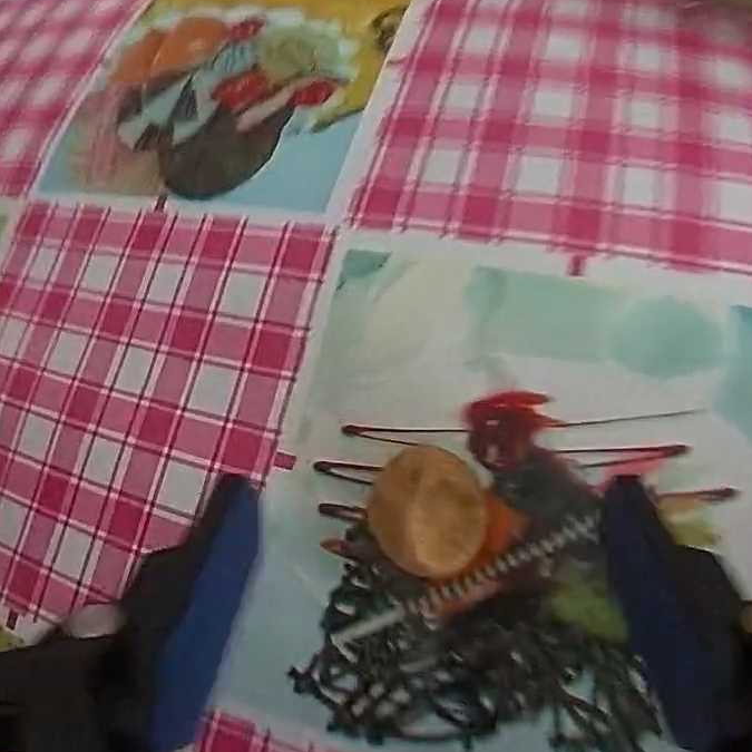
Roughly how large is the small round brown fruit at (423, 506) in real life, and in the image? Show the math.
Actual size ≈ 2.6 cm
Edges: (384, 467), (477, 560)
Size in the image = √((477 - 384)² + (560 - 467)²) = 132 px
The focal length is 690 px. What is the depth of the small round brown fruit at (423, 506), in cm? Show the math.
Depth = focal length · actual size / size in the image = 690 · 2.6 / 132 = 13.6 cm
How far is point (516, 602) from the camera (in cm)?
13.5
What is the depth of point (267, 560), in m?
0.146
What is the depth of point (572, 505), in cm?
14.2
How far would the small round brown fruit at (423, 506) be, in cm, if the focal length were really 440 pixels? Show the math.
Depth = focal length · actual size / size in the image = 440 · 2.6 / 132 = 8.7 cm
